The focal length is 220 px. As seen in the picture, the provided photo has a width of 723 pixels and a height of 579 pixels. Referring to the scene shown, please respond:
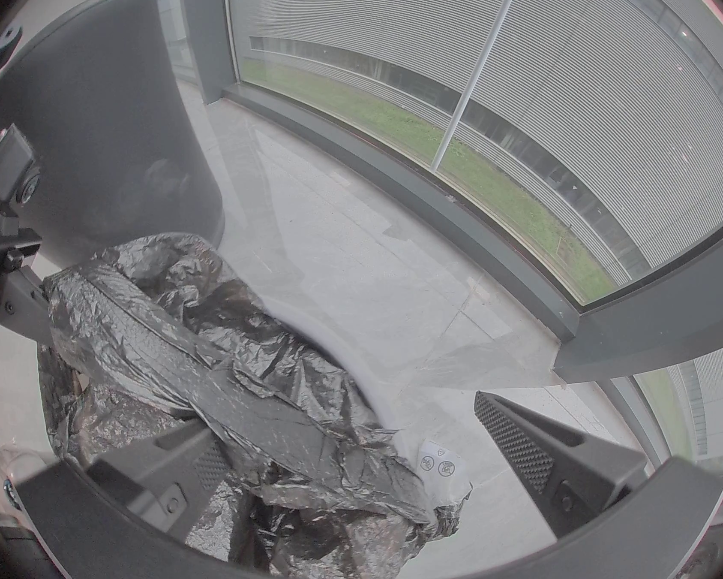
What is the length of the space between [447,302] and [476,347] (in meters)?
0.101

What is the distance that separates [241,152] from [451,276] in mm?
603

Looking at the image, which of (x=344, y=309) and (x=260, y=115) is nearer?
(x=344, y=309)

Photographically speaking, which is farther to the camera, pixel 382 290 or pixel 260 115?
pixel 260 115

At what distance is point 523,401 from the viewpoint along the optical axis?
344 mm

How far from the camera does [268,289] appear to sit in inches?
14.27

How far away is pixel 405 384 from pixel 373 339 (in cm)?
8.9

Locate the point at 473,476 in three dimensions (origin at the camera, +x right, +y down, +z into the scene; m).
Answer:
(0.190, 0.321, 0.284)

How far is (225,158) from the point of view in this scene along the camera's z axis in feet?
1.544

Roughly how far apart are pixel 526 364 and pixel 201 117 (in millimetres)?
1192

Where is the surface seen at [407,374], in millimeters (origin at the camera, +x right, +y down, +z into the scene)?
(73, 137, 340)

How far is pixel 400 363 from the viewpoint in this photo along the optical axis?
1.130 ft

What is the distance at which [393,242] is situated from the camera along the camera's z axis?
444 millimetres

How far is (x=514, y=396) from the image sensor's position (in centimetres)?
34.5

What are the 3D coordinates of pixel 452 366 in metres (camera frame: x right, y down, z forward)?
(0.156, 0.133, 0.354)

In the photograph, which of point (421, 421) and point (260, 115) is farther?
point (260, 115)

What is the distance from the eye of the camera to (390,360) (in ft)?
1.131

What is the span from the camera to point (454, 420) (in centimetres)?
31.9

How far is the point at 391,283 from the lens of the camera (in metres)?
0.405

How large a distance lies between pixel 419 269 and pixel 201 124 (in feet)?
2.744

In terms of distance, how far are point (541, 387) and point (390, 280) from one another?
39.5 cm
